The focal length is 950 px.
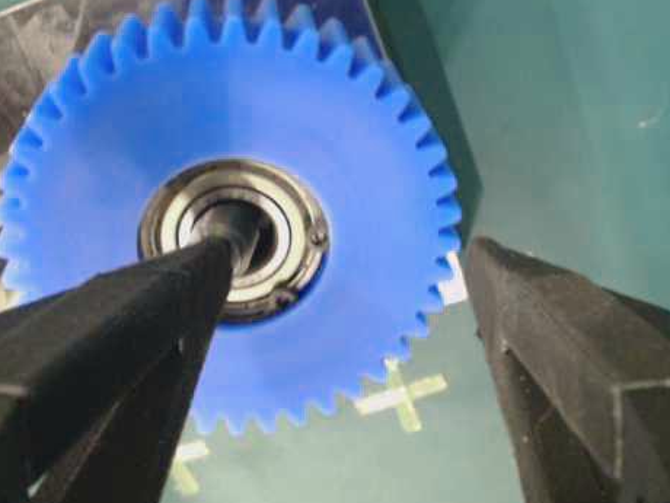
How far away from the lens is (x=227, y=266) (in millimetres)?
161

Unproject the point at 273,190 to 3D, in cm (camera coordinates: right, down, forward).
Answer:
(-1.1, -1.1, 17.3)

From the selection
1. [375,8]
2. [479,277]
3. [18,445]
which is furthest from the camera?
[375,8]

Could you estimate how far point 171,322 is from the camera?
0.452 feet

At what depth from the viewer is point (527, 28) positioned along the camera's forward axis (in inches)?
8.79

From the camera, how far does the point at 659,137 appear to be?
233mm

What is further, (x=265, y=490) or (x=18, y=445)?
(x=265, y=490)

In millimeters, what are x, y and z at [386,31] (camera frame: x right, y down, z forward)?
(12, -53, 225)

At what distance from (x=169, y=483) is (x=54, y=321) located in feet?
0.618

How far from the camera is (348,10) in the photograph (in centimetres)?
20.2

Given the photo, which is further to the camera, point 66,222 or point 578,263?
point 578,263

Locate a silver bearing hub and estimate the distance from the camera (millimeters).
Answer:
[232,238], 169 millimeters

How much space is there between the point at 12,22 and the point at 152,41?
0.065 meters

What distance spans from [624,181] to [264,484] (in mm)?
137

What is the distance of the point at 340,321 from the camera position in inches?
7.15

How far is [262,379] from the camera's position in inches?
7.30

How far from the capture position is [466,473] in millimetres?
280

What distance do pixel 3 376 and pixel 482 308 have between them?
0.076 meters
